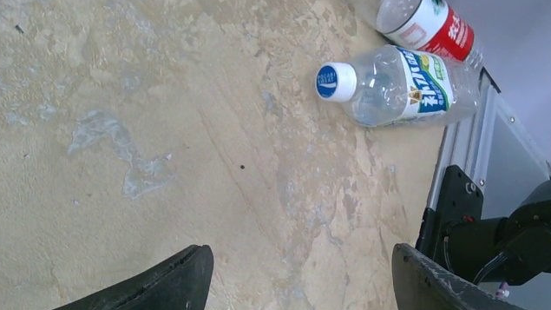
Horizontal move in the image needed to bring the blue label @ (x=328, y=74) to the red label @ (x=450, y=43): right.
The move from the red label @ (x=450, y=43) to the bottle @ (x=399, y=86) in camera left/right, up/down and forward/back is 7.2 centimetres left, 6.8 centimetres down and 8.2 centimetres back.
